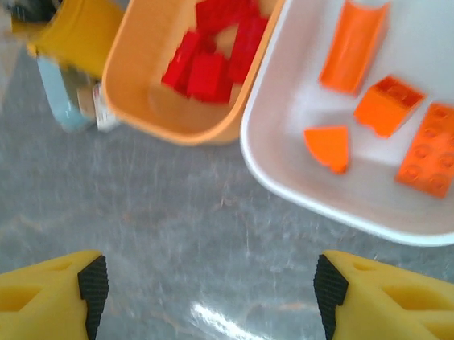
Swiping the orange lego at 428,170 toward the gripper: right or left, from the camera's view? Answer: left
If someone looks at this photo as it is, which side, left or right, should they search for the white tub at 421,51? Answer: right
